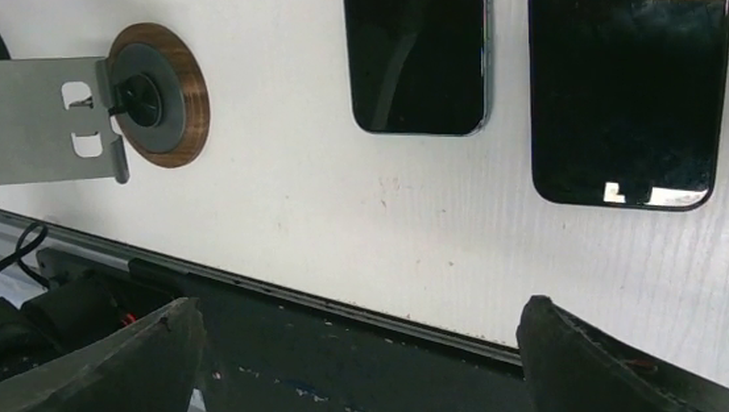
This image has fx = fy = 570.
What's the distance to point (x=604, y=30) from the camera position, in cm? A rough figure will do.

22 cm

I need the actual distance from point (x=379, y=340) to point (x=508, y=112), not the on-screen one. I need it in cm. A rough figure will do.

16 cm

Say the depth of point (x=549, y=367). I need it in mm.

125 mm

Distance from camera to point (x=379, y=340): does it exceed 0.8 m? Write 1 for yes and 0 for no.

0

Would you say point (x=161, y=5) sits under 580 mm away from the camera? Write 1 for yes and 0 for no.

1

